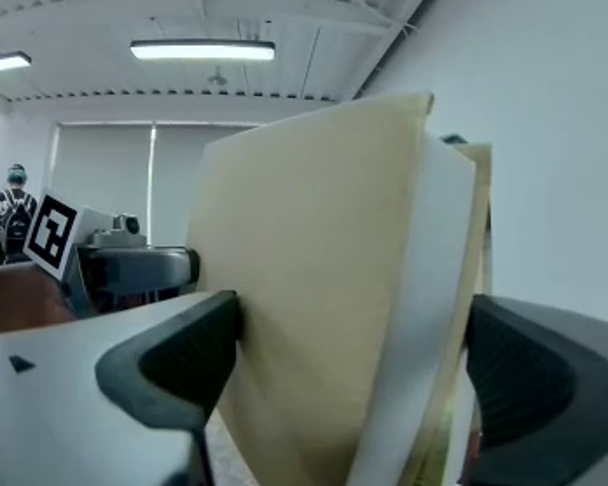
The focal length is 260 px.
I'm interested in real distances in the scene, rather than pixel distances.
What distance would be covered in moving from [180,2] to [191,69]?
4.118 ft

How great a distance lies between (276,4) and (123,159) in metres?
3.152

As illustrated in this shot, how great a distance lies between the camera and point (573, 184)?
0.654 meters

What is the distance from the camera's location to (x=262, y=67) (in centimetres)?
251.3

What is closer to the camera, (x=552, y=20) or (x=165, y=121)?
(x=552, y=20)

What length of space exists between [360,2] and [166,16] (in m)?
1.516

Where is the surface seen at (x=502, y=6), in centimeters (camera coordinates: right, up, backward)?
(92.8, 108.6, -69.0)

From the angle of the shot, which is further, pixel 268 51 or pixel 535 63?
pixel 268 51

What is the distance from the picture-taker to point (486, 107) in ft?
3.293

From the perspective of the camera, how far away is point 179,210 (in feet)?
11.808

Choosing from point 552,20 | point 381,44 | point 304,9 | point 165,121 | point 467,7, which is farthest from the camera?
point 165,121

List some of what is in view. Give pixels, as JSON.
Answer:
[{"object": "book", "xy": [341, 341]}]

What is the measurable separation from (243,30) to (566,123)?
245.9 cm

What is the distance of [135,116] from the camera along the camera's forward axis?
3.211 m

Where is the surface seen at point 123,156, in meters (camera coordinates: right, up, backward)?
(-2.643, 1.080, -3.389)

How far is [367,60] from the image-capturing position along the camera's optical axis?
79.47 inches

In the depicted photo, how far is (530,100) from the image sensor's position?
2.446 feet

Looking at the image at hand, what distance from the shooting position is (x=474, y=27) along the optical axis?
2.984 ft
